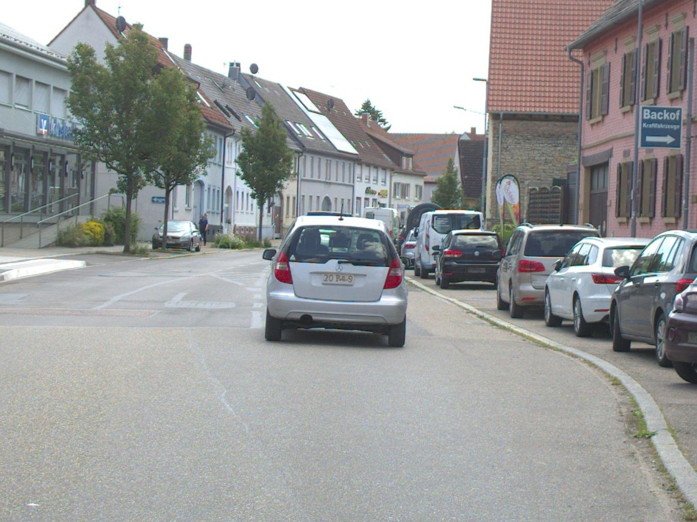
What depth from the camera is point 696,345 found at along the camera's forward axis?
17204mm

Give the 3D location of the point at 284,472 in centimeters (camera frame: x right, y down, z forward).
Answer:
(-40, 129, 1085)

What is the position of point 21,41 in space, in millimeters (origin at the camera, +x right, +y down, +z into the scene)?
(-12755, -8506, 68598)

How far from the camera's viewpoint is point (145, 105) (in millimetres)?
69698

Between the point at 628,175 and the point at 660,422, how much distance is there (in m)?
37.7

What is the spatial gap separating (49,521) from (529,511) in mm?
2671

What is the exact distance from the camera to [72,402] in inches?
564

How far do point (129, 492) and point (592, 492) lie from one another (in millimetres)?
2719

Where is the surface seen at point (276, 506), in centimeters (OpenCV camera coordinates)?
(-39, 133, 955)

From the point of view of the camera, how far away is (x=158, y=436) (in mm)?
12271

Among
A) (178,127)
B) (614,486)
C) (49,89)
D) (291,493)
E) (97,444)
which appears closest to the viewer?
(291,493)

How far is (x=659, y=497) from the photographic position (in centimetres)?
1038

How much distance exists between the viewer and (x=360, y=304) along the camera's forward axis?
21050 mm

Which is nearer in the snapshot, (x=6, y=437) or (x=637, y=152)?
(x=6, y=437)

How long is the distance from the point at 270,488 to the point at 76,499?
1190 millimetres

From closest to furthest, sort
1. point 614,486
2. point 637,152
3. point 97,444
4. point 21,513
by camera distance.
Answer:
point 21,513 < point 614,486 < point 97,444 < point 637,152

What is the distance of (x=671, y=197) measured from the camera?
150 ft

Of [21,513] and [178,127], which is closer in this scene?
[21,513]

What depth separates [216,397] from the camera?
599 inches

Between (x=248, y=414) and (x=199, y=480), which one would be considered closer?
(x=199, y=480)

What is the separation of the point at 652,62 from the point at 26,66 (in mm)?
31032

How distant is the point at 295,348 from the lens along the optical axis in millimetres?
21060

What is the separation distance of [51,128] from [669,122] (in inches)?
1541
